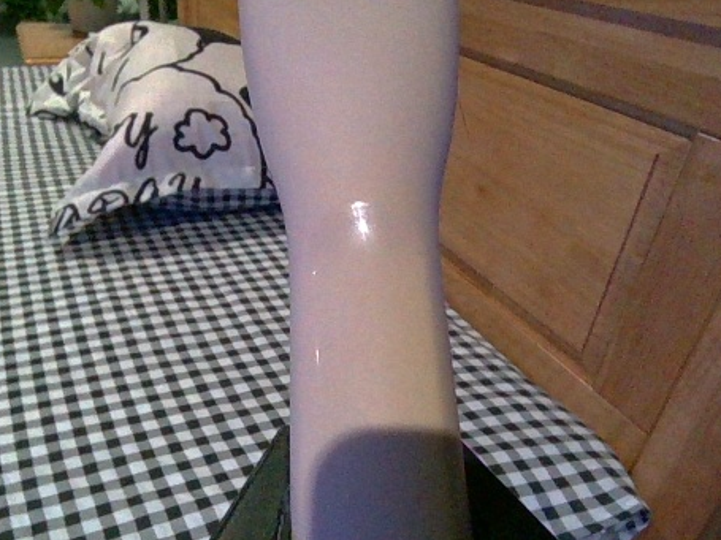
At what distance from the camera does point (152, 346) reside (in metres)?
0.566

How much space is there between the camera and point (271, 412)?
20.00 inches

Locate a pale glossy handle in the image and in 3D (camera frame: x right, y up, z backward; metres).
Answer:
(349, 160), at (-0.002, 0.016, -0.096)

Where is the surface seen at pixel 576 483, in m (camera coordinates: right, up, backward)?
(0.165, -0.164, -0.486)

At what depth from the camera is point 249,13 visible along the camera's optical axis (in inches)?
4.37

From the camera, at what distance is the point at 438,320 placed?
0.293 feet

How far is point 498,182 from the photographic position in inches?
24.68

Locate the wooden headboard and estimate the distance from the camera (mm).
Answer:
[595,160], 523 mm

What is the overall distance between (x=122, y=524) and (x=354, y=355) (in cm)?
38.4

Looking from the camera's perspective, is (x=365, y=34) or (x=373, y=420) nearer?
(x=373, y=420)

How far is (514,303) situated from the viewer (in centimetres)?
62.5

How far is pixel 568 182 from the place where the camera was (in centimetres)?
55.0

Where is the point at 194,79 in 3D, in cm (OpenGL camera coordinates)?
(-20.4, 23.3, -77.3)

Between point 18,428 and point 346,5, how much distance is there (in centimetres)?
46.7

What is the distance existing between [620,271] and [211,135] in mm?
481

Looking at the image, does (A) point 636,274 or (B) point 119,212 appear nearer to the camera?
(A) point 636,274

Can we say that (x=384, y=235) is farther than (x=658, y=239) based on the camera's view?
No

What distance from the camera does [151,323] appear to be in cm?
59.7
